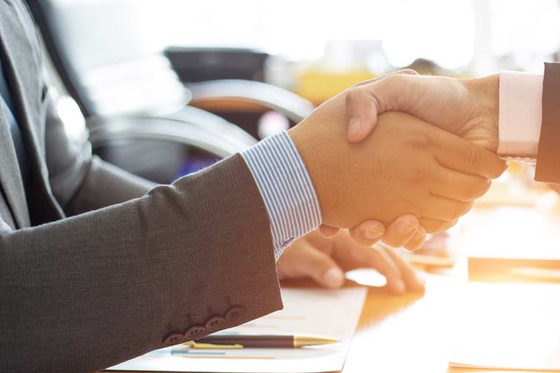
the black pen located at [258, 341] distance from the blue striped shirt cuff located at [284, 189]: 136 mm.
